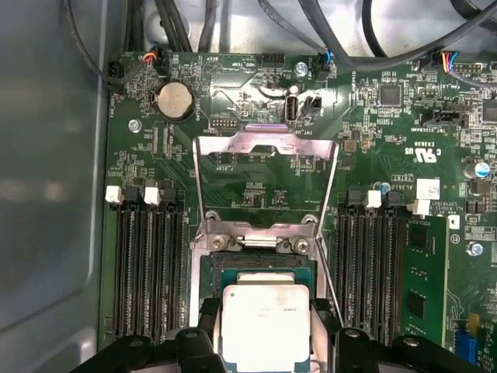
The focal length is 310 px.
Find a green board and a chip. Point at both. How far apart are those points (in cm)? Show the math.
Green board: pixel (375, 113), depth ~ 17.5 cm
Chip: pixel (389, 92), depth ~ 17.5 cm
Difference in the image plane ~ 1.4 cm
Depth difference = 17.5 - 17.5 = 0.0 cm
Total distance = sqrt(difference in the image plane**2 + depth difference**2) = sqrt(1.4**2 + 0.0**2) = 1.4 cm
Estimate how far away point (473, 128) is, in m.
0.17
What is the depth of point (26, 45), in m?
0.12
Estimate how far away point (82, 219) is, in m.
0.16
